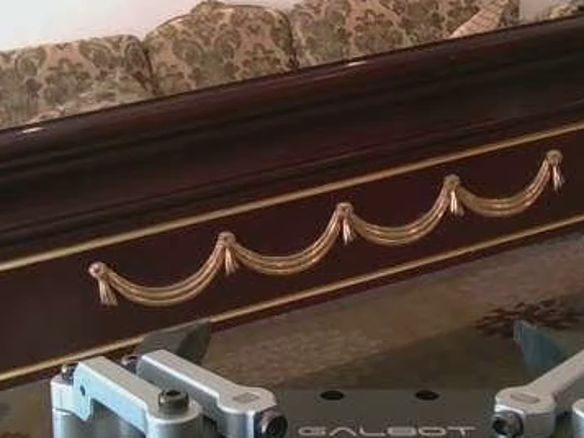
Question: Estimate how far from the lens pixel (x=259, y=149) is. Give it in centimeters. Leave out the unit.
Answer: 55

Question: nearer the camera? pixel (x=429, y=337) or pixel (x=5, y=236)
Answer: pixel (x=5, y=236)

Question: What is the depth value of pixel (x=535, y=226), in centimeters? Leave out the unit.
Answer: 62

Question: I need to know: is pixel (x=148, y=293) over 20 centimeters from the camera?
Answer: yes

